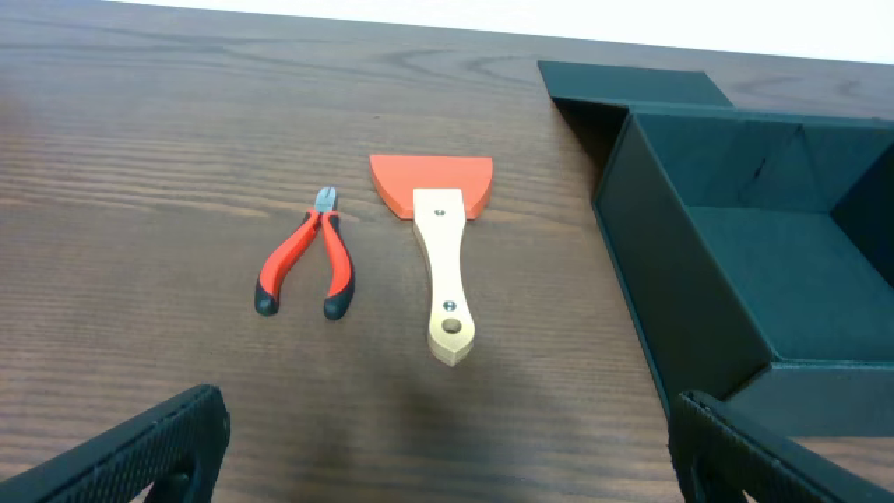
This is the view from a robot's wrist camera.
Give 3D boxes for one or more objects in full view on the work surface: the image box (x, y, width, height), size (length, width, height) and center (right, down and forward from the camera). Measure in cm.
1. orange scraper: [370, 155, 123, 211], [16.8, 8.8, 1.9], [-0.8, -0.4, 29.2] cm

